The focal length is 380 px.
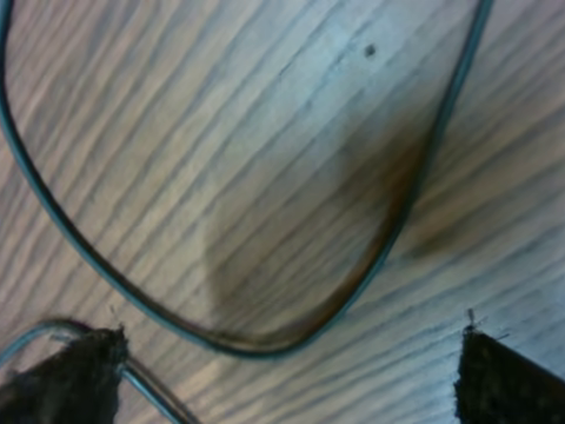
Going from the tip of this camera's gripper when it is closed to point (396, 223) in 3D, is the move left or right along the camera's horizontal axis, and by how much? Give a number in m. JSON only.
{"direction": "right", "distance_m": 0.033}

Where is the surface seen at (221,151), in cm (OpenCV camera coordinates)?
(-2.1, -2.1, 13.3)

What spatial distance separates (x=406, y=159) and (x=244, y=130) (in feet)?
0.177

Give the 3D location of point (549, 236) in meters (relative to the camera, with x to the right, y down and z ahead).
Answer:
(0.080, 0.007, 0.110)

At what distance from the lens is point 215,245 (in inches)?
5.59

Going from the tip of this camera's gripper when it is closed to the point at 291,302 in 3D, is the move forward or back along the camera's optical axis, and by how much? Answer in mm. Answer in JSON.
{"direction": "forward", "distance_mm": 44}

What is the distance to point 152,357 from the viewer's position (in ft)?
0.534

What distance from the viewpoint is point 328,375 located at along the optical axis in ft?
0.464

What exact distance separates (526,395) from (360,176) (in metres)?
0.073

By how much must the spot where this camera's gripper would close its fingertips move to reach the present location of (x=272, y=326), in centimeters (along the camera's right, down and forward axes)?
(-0.7, 0.9, 4.8)

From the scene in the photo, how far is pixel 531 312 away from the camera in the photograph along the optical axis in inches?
4.59

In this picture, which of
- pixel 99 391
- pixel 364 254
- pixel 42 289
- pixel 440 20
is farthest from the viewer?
pixel 42 289

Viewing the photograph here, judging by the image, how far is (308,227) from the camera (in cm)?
13.1

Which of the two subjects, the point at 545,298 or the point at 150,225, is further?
the point at 150,225

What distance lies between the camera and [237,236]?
0.455ft

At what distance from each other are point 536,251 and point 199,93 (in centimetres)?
11.9

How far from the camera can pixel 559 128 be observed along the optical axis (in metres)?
0.103

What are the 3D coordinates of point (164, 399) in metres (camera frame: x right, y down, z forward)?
(-0.051, 0.081, 0.166)

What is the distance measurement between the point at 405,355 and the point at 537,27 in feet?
0.354

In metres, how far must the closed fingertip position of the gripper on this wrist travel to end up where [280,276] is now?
0.044

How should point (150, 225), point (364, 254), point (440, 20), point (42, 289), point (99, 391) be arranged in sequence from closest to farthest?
point (99, 391) → point (440, 20) → point (364, 254) → point (150, 225) → point (42, 289)

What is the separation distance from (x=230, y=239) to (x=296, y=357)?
51 mm

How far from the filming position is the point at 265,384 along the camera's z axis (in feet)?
0.493

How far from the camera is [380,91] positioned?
0.375 feet

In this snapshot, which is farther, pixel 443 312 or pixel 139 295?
pixel 139 295

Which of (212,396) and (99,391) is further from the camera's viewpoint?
(212,396)

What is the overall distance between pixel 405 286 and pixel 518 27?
3.26 inches
